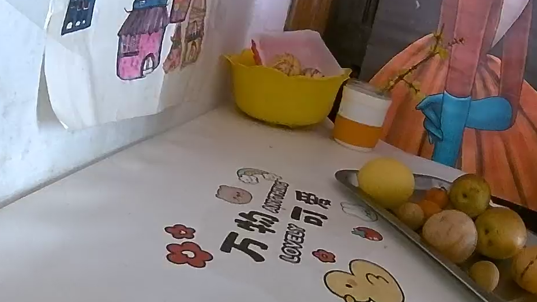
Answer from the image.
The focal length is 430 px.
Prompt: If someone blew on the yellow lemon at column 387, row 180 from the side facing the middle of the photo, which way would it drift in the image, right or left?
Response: right

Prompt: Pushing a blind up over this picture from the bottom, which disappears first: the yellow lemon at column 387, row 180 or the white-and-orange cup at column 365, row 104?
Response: the yellow lemon

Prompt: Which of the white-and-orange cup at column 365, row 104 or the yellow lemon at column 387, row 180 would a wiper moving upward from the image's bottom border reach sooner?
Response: the yellow lemon

